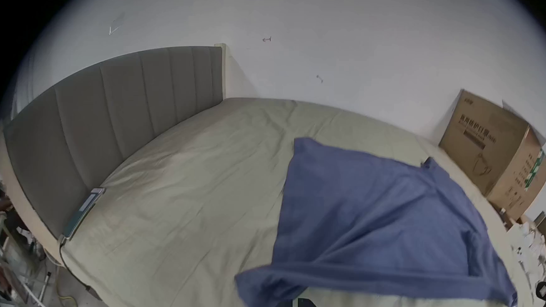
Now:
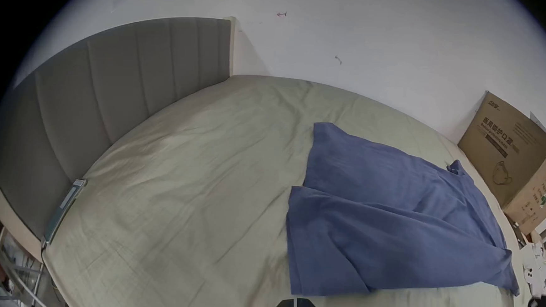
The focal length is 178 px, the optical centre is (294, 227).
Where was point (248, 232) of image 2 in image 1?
[244, 217]
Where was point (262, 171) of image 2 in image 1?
[253, 177]
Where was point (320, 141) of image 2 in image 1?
[299, 152]
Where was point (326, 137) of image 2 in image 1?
[303, 149]
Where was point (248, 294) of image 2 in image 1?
[244, 255]
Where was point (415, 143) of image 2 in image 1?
[389, 147]
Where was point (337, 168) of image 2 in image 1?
[312, 171]
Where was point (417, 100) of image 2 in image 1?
[394, 108]
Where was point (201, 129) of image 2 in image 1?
[203, 147]
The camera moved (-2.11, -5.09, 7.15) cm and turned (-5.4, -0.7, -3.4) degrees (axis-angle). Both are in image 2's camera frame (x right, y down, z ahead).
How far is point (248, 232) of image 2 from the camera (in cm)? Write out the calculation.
Same point in image 1: (244, 217)
Lens distortion: small
Corrected for the turn = (244, 217) rotated by (5.4, 0.7, 3.4) degrees = (247, 197)
Disparity in y = 197 - 232 = -35 px
Pixels from centre = 197 - 227 = -30 px
Depth = (focal length * move down - pixels from centre * move ahead) / disparity = (178 * (-5.09) - (-30) * 7.15) / (-35) = (-906.02 - (-214.5)) / (-35) = -691.52 / (-35) = 19.8 cm
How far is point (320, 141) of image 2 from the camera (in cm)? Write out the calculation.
Same point in image 1: (299, 152)
Lens distortion: too large to triangulate
Depth by eye ≈ 32.0 cm
